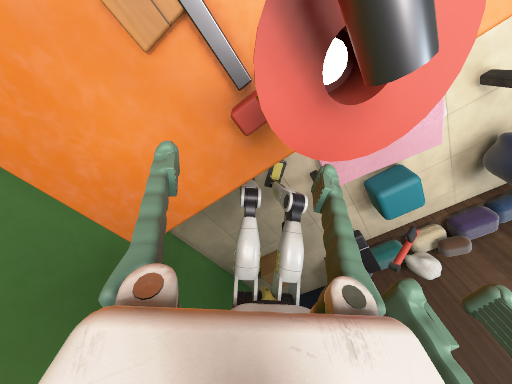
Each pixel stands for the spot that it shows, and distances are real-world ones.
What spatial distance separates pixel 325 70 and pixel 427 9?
139 millimetres

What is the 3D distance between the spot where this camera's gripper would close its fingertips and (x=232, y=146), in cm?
31.4

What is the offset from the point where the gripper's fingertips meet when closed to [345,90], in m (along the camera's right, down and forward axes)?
(0.104, -0.089, 0.030)

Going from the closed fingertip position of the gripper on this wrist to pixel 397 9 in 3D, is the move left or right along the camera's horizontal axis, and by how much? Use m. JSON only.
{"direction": "right", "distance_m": 0.069}

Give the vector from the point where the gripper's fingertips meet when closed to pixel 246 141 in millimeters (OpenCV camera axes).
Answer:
(-18, -103, 289)

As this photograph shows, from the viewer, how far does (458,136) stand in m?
1.238

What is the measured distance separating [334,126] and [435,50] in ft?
0.273

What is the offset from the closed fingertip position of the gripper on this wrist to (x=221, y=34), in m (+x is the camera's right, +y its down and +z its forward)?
(-0.056, -0.257, 0.157)

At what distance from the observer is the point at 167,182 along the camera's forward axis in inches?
5.23

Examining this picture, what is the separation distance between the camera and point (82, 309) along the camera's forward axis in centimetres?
95.1

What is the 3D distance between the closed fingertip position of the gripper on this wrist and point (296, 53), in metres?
0.097

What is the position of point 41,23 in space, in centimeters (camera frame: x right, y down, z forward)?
(-37.5, -29.5, 32.8)

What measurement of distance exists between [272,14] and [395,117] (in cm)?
13.7

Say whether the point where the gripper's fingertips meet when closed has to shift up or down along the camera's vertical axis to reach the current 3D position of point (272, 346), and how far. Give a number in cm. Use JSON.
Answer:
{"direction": "down", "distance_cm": 6.1}

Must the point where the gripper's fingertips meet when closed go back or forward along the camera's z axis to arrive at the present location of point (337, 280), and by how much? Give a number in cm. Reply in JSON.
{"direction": "back", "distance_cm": 9.7}

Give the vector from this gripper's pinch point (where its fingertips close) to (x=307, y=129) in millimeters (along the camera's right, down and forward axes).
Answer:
(54, -37, 2)

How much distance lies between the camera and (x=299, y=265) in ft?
2.546

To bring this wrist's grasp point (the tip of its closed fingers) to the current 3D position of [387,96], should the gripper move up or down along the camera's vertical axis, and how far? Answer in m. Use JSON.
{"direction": "up", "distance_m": 0.061}

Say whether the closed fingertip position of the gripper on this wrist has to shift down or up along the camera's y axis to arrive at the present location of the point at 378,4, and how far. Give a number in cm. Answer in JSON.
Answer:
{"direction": "up", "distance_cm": 6.3}

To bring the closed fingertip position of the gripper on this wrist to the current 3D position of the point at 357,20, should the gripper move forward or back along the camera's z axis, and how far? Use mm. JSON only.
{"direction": "back", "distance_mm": 81}
